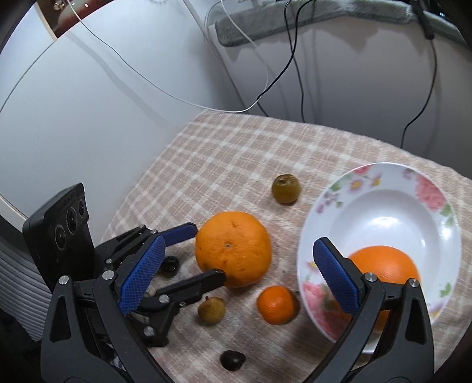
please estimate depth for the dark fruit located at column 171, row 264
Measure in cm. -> about 20.0 centimeters
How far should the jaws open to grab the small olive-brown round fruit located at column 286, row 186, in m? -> about 0.032 meters
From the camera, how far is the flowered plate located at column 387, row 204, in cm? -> about 13.8 centimeters
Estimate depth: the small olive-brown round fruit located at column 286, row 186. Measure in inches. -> about 7.4 inches
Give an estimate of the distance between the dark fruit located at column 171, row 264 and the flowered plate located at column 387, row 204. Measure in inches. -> about 10.1 inches
